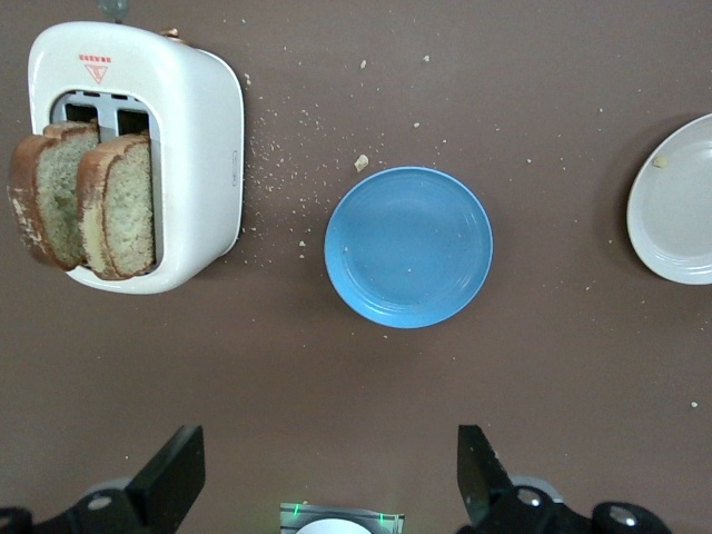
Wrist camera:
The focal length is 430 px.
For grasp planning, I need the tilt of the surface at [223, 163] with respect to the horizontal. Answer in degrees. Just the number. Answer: 89
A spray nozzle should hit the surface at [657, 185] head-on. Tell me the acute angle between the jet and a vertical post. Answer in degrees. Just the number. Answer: 5
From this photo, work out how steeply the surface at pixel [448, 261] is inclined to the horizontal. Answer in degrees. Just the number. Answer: 7
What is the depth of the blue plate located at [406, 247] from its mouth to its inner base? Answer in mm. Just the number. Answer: 18
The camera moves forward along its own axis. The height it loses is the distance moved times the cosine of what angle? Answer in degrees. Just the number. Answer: 18
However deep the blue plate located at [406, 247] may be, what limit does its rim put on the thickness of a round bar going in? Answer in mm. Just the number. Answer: 184
